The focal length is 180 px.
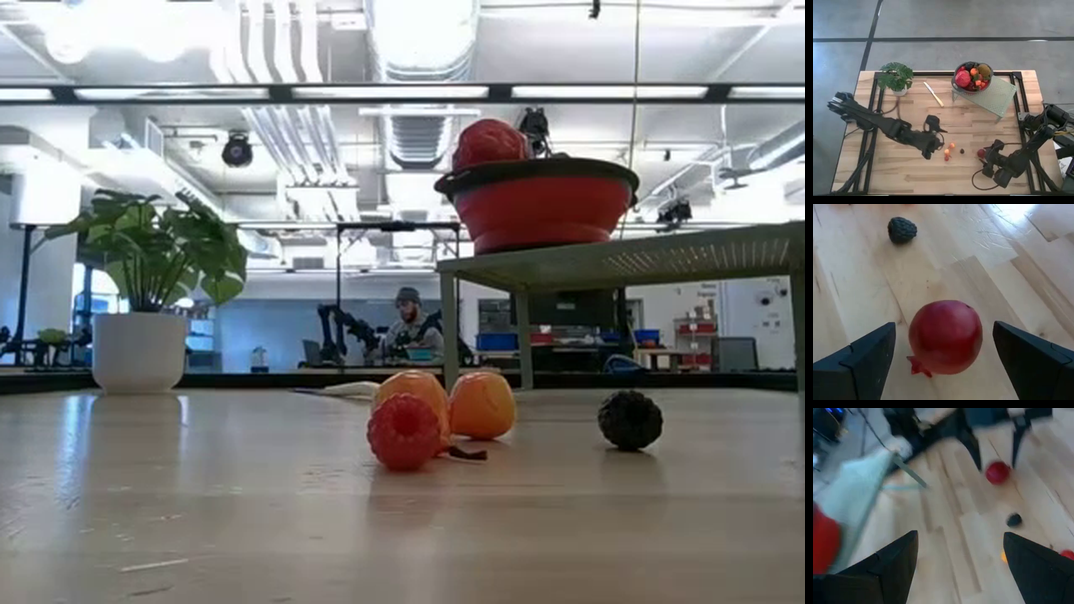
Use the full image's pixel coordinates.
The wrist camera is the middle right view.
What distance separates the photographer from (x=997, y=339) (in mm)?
106

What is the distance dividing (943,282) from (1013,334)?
86 mm

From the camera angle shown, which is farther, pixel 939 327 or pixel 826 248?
pixel 826 248

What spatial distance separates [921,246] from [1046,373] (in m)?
0.144

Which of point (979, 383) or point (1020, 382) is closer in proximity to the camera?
point (1020, 382)

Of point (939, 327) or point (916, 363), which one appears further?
point (916, 363)

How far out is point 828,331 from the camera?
129 mm

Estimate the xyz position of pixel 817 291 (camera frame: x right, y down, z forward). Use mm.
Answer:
(-104, -8, 139)

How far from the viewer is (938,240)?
178 millimetres

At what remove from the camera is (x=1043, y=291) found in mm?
173

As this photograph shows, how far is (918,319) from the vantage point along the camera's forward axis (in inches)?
4.26

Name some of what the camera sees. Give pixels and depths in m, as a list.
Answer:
- red fruit (945,336): 0.098 m

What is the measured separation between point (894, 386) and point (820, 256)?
12.9 centimetres

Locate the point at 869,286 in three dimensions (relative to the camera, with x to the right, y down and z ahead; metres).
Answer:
(-0.063, -0.013, 0.148)

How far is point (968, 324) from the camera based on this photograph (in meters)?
0.103

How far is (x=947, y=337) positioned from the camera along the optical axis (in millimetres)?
98

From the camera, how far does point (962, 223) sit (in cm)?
19.1

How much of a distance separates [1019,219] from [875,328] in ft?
0.643
